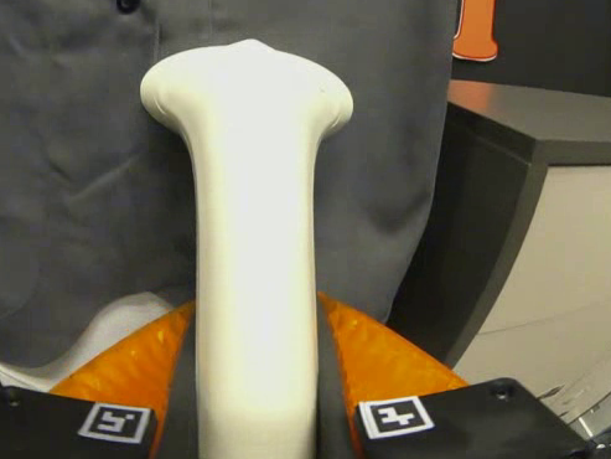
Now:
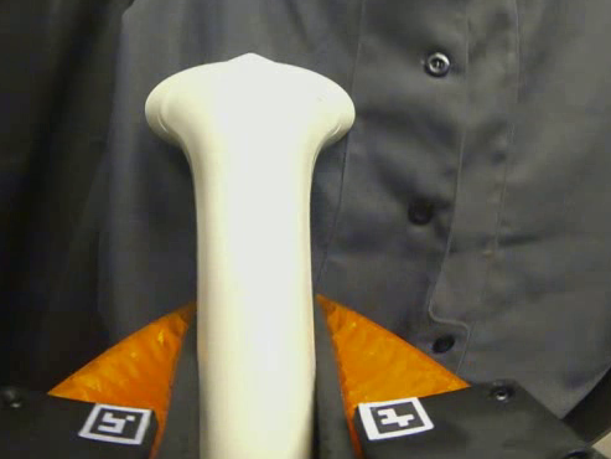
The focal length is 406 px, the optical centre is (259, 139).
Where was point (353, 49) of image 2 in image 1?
out of view
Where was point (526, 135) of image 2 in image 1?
out of view
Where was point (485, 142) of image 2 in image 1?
out of view
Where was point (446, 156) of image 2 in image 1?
out of view
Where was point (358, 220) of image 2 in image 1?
[72, 19]
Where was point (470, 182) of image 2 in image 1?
out of view
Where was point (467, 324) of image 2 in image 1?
hidden
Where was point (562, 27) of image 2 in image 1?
out of view
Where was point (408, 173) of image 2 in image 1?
out of view
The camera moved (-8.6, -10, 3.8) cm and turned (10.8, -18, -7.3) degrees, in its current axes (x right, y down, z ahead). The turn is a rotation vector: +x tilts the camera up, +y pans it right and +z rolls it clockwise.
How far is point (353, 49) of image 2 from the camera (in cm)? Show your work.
In image 1: out of view, so can't triangulate
Depth ≈ 23.0 cm
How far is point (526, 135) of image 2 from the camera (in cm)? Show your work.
In image 1: out of view, so can't triangulate
Depth ≈ 20.1 cm
